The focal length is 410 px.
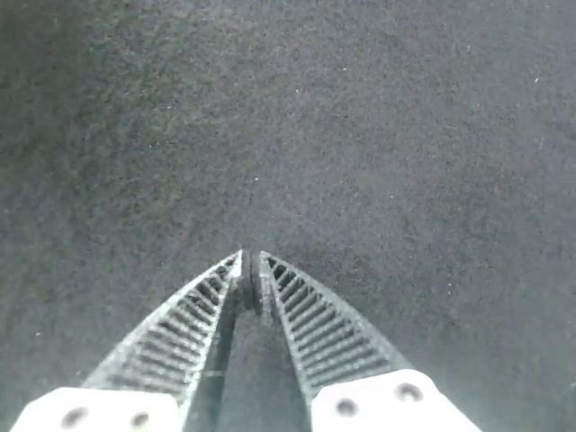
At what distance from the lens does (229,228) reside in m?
0.155

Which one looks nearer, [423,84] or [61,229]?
[61,229]

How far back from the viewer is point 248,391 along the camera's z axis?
14.4 cm

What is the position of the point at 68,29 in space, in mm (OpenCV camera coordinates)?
(-82, -69, 157)

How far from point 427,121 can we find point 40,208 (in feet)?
0.512

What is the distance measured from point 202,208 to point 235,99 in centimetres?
4.6

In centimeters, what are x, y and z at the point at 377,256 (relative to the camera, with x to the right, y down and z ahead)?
(3.8, 1.8, 16.3)

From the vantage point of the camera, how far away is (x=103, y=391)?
0.079 meters

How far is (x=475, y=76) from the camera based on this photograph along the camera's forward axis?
0.187 meters

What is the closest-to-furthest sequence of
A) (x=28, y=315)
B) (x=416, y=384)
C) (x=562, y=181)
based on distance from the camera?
(x=416, y=384)
(x=28, y=315)
(x=562, y=181)

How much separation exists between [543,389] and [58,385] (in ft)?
0.598

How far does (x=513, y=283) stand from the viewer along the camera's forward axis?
172 mm

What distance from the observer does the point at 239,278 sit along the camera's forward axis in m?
0.122

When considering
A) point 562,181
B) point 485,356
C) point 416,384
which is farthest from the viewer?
point 562,181

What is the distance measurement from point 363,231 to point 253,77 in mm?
77

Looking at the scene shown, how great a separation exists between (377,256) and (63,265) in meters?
0.116

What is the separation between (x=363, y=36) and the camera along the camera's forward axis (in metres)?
0.180

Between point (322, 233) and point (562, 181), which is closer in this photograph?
point (322, 233)

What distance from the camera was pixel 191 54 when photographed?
165 millimetres

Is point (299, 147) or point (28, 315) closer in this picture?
point (28, 315)

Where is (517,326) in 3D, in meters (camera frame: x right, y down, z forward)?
(0.096, 0.048, 0.168)

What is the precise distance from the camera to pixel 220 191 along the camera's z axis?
15.7cm

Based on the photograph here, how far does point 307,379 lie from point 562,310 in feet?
0.472
